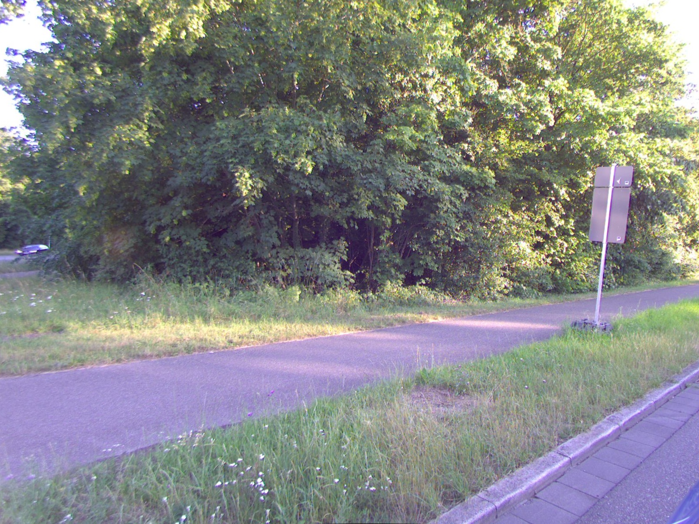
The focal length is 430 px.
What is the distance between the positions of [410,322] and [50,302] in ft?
23.1

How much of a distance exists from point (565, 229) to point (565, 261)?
1110 mm

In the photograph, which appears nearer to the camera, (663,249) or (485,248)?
(485,248)

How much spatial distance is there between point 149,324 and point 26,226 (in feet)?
29.8

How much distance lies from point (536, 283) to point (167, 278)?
1118 centimetres

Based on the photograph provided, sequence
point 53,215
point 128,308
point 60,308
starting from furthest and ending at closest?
point 53,215 > point 128,308 > point 60,308

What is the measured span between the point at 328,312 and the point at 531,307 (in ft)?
18.3

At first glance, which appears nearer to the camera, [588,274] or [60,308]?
[60,308]

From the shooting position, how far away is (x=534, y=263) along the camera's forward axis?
45.7 ft

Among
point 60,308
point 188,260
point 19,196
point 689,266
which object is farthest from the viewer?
point 689,266

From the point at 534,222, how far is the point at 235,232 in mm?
8465

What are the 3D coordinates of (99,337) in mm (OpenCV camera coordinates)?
(-3420, 997, 6146)

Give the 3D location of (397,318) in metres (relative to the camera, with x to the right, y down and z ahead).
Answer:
(0.95, 1.07, 8.49)

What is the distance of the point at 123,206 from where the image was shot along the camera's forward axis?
10218 mm

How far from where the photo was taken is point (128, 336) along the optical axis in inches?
249

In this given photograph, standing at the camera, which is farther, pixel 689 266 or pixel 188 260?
pixel 689 266

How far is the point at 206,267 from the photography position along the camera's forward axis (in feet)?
34.4

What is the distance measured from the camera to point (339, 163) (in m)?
9.15

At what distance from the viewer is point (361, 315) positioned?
8.45m

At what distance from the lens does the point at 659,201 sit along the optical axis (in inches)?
659

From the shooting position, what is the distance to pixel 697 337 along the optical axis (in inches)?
274

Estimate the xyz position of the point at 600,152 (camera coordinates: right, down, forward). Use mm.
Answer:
(7360, -3093, 12276)

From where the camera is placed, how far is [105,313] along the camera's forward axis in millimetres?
7890
